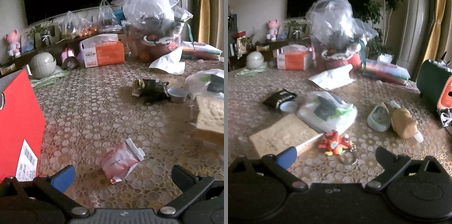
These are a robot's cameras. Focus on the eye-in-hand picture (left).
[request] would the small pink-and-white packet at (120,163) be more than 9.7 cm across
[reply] No.
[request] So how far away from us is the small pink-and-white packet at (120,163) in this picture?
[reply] 15.6 cm or so.
